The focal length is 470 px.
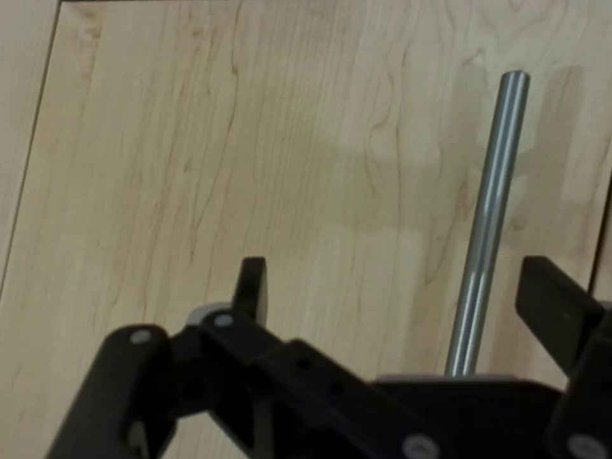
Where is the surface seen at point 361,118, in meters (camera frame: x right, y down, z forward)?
(0.030, -0.060, 0.255)

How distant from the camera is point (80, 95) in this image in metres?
0.35

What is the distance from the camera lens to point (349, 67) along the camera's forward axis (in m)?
0.26

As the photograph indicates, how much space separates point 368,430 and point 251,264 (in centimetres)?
8.2

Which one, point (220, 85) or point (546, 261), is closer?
point (546, 261)

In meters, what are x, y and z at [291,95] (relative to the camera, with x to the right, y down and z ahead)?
(-0.009, -0.079, 0.275)

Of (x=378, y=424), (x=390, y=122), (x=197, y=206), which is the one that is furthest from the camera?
(x=197, y=206)

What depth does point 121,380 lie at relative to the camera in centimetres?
9.2

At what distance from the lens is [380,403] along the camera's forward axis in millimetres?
78

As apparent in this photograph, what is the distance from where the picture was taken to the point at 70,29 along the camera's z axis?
0.36 metres

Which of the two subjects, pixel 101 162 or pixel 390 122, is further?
pixel 101 162

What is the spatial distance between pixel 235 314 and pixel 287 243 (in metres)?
0.15

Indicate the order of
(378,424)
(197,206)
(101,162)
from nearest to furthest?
(378,424), (197,206), (101,162)

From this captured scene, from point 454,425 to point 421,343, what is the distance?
0.15m

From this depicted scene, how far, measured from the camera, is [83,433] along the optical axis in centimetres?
8.0

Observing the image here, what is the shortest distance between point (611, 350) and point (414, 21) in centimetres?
20.5

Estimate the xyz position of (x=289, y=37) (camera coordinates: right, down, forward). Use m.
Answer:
(-0.010, -0.114, 0.279)

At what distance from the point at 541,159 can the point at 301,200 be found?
0.403ft

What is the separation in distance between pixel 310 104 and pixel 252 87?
1.66 inches

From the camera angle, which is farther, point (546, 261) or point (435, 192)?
point (435, 192)

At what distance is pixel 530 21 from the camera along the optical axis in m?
0.23

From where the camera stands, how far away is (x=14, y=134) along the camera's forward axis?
373 millimetres

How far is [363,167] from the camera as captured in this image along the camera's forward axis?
25.2 centimetres
